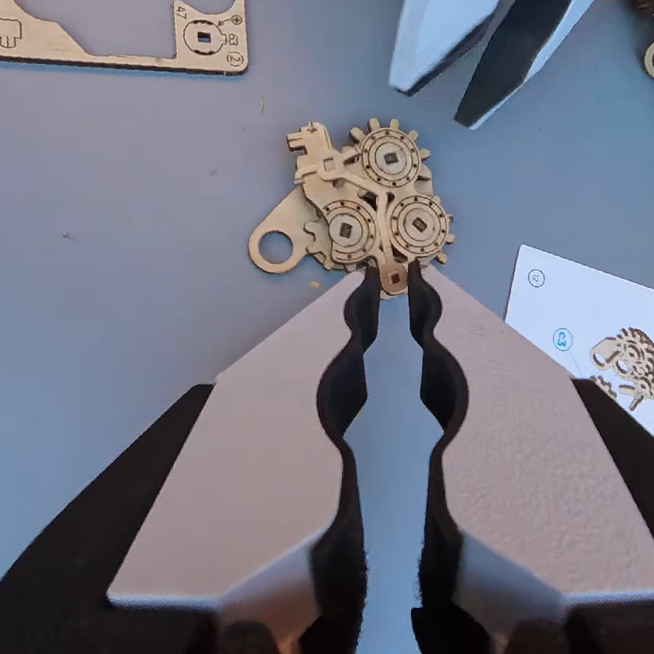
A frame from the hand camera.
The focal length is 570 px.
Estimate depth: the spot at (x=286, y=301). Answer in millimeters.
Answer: 178 mm
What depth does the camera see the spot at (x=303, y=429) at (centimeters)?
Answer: 8.8 cm
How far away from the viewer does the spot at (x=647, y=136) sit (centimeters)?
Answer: 20.4 cm
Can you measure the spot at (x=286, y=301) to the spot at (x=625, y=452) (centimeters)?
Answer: 11.8 cm
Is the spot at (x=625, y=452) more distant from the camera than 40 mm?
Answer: Yep
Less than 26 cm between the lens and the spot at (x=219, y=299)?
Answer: Yep
